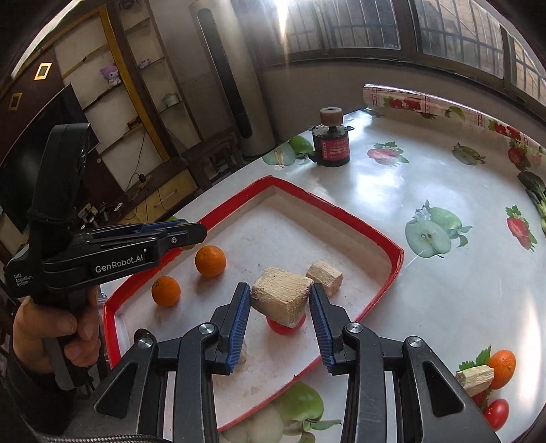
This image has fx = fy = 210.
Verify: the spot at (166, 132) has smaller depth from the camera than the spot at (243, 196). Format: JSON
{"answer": false}
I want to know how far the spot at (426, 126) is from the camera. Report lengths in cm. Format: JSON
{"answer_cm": 35.0}
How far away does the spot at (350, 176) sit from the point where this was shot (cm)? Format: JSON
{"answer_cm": 29.3}
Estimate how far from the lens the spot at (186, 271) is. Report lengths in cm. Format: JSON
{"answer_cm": 24.0}
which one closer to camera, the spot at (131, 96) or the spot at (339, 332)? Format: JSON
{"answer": "spot at (339, 332)"}
